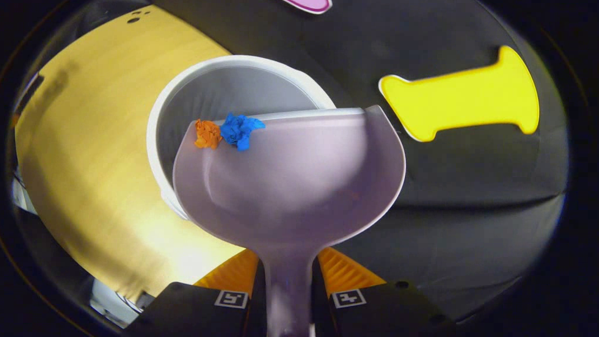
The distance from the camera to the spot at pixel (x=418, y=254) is 16.3 inches.
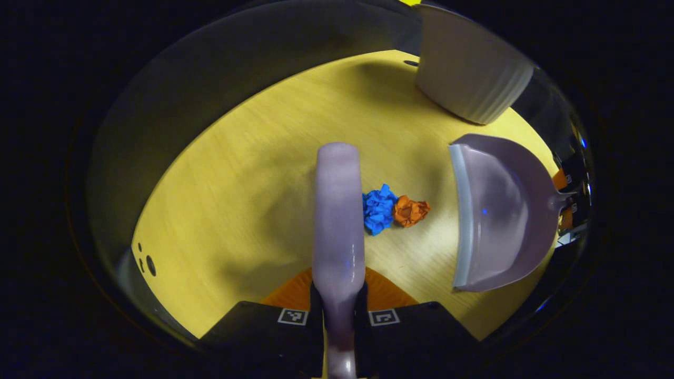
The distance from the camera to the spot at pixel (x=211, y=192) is 7.0 inches.
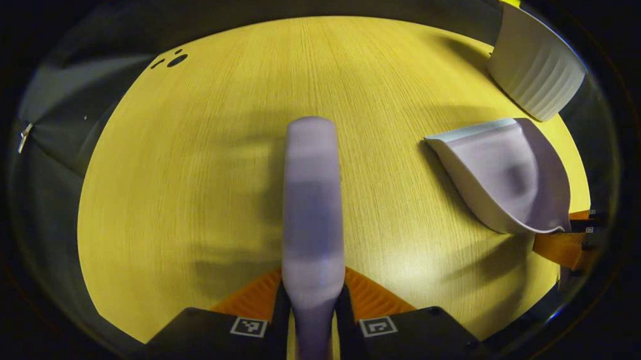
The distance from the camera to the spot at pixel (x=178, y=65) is 10.9 inches.
